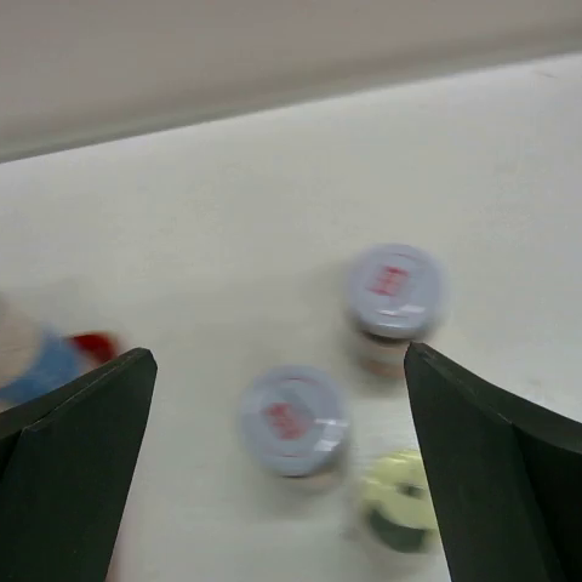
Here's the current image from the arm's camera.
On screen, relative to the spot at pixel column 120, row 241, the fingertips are lower.
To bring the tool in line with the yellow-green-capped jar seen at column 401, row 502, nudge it right.
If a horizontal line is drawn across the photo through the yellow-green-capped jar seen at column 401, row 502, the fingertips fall above it.
